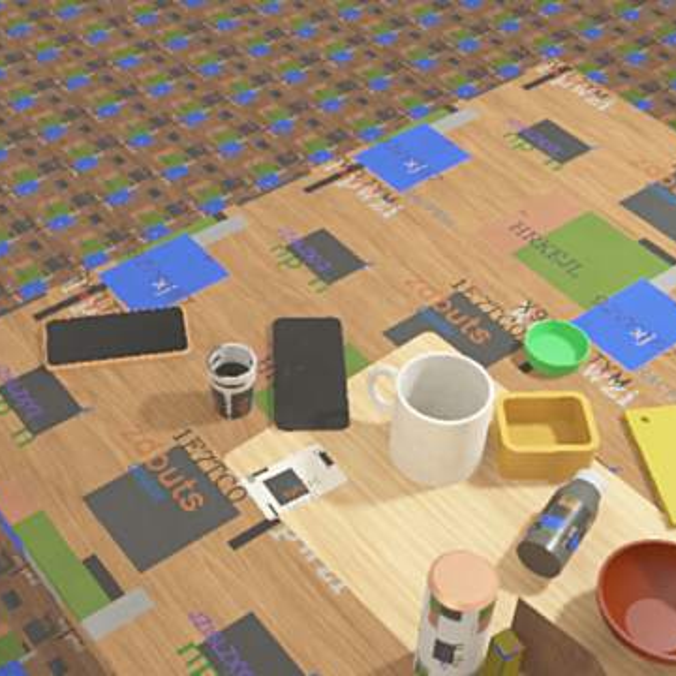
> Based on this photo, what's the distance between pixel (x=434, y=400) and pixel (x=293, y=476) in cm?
15.5
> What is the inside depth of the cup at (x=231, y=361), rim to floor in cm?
5.7
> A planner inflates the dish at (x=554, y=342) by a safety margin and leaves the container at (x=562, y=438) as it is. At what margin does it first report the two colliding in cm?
5.4
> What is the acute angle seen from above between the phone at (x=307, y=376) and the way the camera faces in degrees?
6
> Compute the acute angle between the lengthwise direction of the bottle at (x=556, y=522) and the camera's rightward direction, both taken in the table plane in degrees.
56
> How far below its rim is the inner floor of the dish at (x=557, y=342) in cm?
1.7
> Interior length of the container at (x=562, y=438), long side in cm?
7.5
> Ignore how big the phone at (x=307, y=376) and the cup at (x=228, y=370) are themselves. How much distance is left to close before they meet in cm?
2.1
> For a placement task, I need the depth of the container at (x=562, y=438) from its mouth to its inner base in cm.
3.5
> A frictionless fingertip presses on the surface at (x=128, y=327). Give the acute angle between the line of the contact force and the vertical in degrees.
0
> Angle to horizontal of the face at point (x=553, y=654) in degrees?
90
